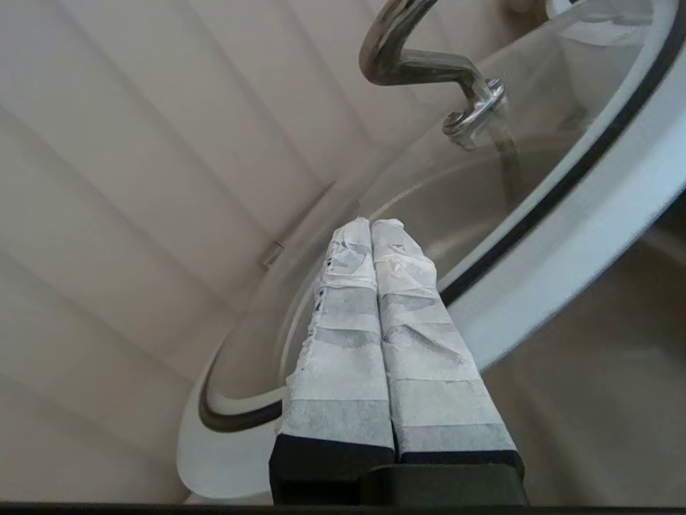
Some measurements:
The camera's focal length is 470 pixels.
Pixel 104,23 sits 0.317 m from the camera.
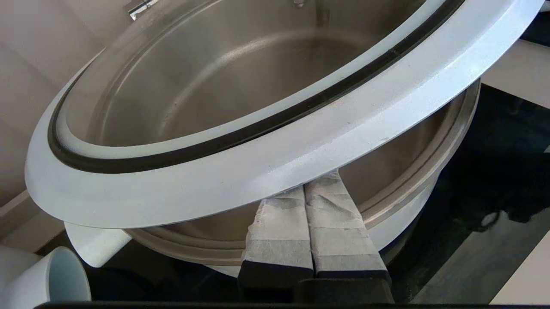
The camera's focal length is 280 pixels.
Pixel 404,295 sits 0.229 m from the camera.
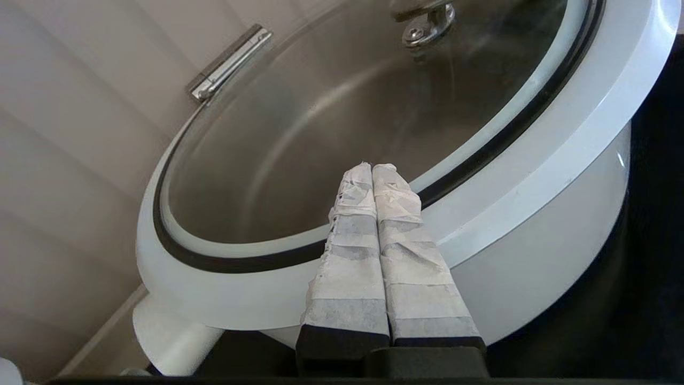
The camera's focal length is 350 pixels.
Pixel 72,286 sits 0.374 m from the camera.
